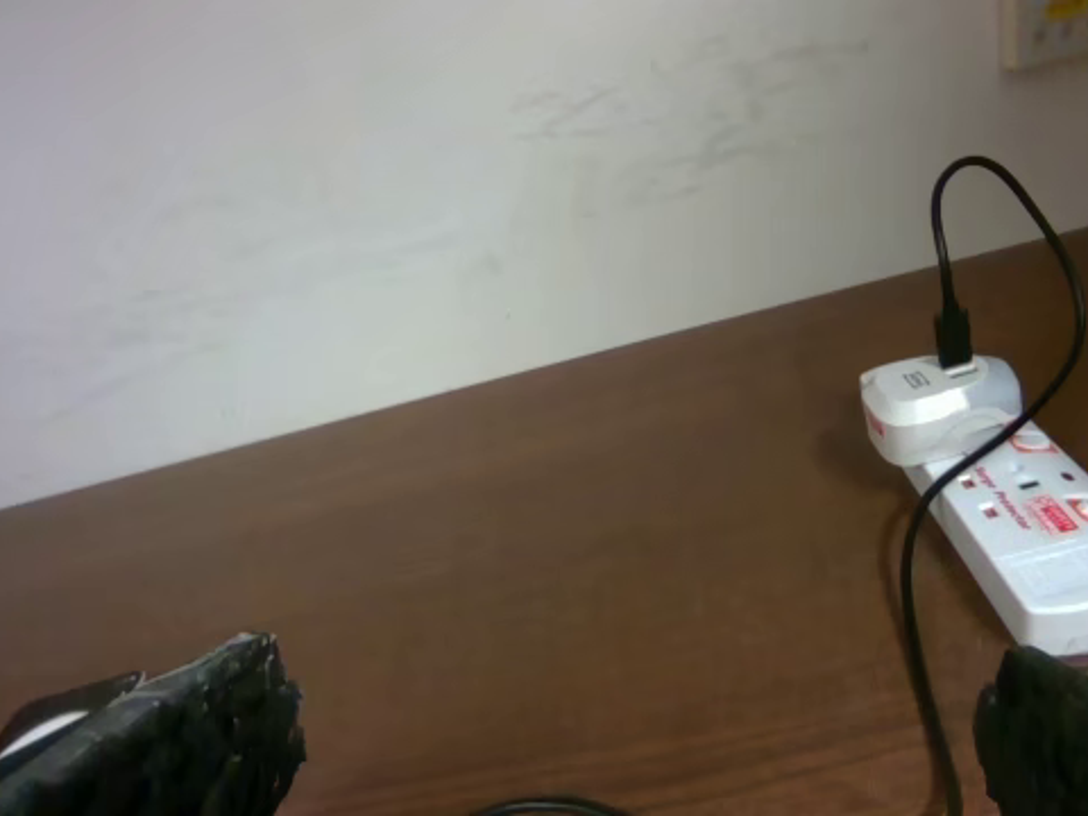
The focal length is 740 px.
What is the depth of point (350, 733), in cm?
32.9
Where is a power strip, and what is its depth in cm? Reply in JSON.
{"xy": [1071, 565], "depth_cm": 28.0}
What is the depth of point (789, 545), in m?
0.367
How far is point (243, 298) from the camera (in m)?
0.591
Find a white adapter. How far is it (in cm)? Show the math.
Pixel: (935, 409)
Edge pixels: (868, 421), (1019, 389)
Size in the image = √((1019 - 868)² + (421 - 389)²) = 154 px
True size ≈ 7.1 cm
Distance from the camera = focal length · true size / size in the image = 740 · 7.1 / 154 = 34.1 cm
